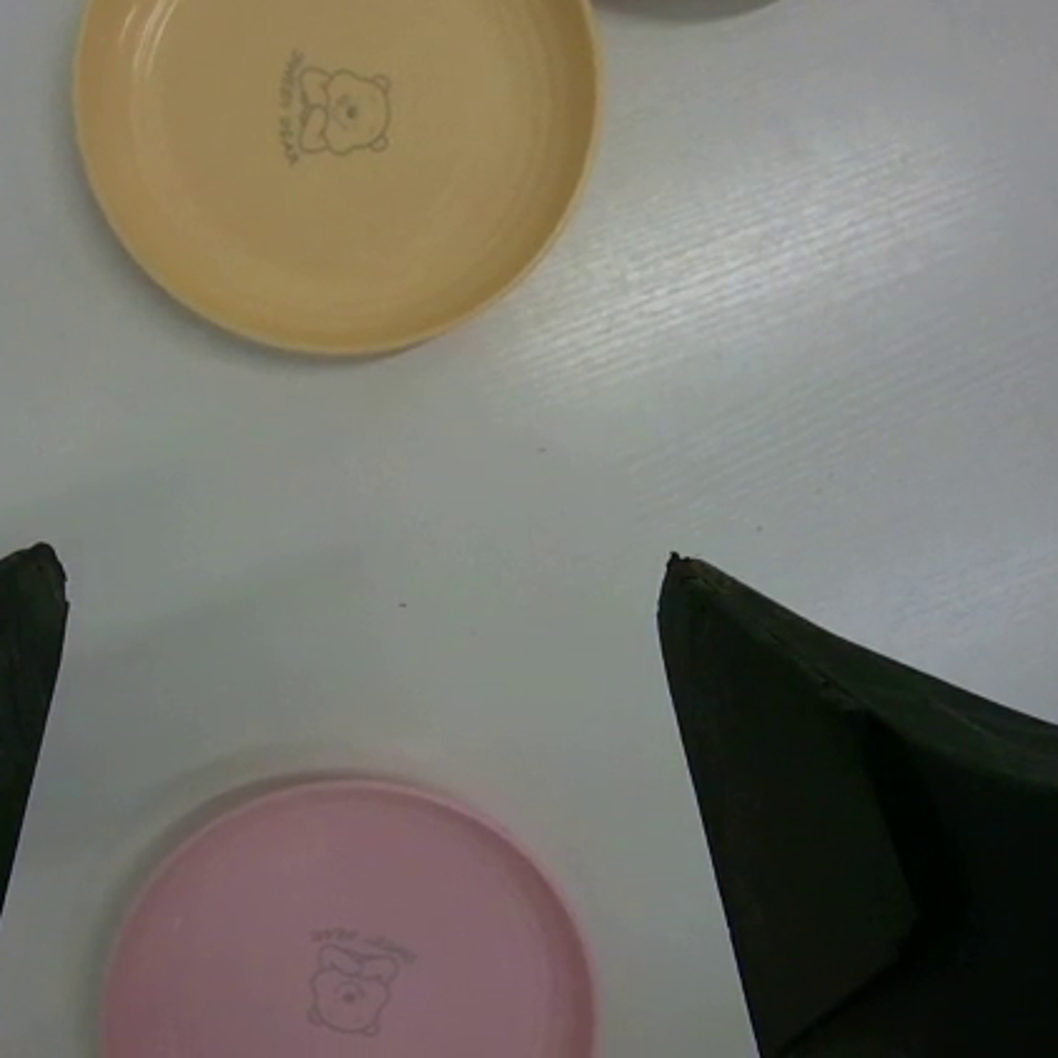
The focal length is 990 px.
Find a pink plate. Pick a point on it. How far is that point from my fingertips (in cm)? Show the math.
Where the fingertips would meet: at (370, 580), depth ≈ 14.9 cm
Pink plate: at (349, 921), depth ≈ 40.3 cm
Ahead = object depth - fingertip depth = 40.3 - 14.9 = 25.4 cm
Right of the fingertips ≈ -2.0 cm
Down from the fingertips ≈ 17.2 cm
Total distance = √(ahead² + right² + down²) = √(25.4² + (-2.0)² + 17.2²) = 30.7 cm
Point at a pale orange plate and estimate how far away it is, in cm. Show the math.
Pixel: (337, 94)
Edge pixels: (76, 104), (595, 104)
Size in pixels = 595 - 76 = 519 px
Physical size ≈ 19.9 cm
Depth = focal length · physical size / size in pixels = 990 · 19.9 / 519 = 38.0 cm
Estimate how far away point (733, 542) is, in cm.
40.3
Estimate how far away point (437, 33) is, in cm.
39.1
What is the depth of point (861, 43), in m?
0.40
